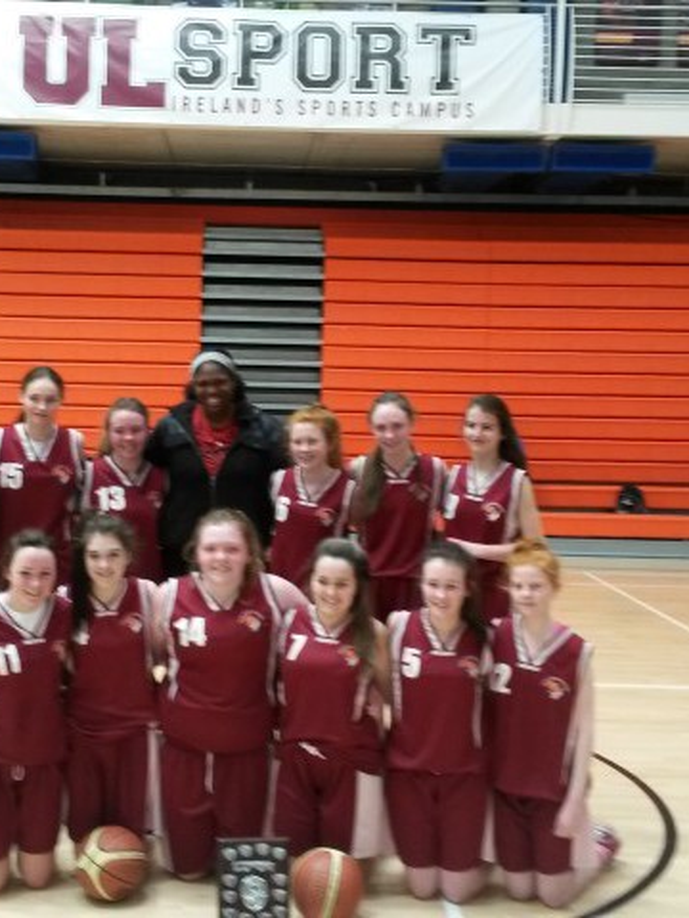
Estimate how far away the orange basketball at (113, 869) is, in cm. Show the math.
Opposite edges: (113, 825), (113, 904)
Actual size ≈ 23.4 cm
Size in pixels = 904 − 825 = 79 px
Focal length ≈ 1090 px
Depth = focal length × actual size / size in pixels = 1090 × 23.4 / 79 = 322.9 cm
